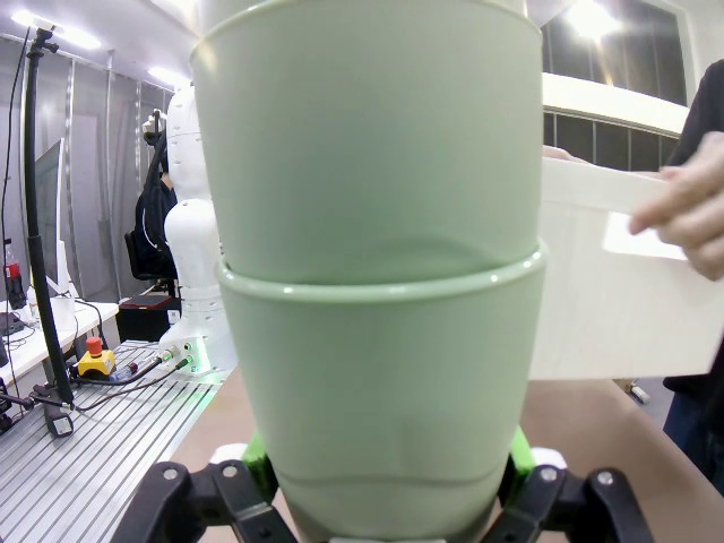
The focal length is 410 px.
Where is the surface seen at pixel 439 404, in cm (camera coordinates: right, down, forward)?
(1.4, 2.3, 7.3)

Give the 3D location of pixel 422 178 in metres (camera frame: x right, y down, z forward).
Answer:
(0.009, -0.016, 0.061)

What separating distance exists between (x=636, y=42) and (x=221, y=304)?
20.533ft

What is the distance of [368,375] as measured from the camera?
0.070m

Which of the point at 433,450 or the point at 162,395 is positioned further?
the point at 162,395

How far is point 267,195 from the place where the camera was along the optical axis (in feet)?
0.215

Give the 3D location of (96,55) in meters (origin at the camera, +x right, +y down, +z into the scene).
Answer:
(-2.699, -2.308, 2.991)

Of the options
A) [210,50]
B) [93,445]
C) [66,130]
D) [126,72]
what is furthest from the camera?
[126,72]

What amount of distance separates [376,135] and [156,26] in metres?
4.082

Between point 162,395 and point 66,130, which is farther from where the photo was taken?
point 66,130

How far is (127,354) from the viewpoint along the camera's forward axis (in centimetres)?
95.5

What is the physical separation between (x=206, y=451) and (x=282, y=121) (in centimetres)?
45.0

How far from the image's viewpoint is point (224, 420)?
482 mm

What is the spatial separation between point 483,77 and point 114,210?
4809 mm

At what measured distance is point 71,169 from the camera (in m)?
3.110

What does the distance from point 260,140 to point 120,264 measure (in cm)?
488.4

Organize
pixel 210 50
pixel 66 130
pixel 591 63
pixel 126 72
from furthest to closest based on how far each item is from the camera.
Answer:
pixel 591 63 → pixel 126 72 → pixel 66 130 → pixel 210 50

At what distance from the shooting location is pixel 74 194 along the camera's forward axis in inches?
125.90

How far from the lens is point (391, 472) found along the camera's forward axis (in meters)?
0.079

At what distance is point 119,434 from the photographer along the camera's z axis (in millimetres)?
634

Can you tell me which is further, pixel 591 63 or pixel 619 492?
pixel 591 63

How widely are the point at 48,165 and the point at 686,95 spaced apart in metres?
6.962

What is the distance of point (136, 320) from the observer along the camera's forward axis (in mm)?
2199
